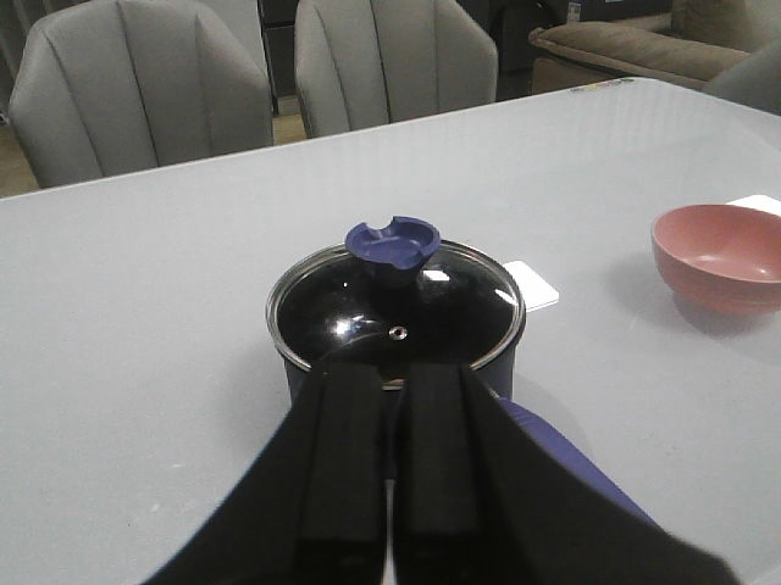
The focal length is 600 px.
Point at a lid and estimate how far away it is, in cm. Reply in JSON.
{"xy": [459, 311], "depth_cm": 38.6}
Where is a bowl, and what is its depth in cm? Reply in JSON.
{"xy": [716, 252], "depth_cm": 56.1}
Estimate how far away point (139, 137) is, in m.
1.277
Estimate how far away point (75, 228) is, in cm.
70.9
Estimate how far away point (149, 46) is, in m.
1.241
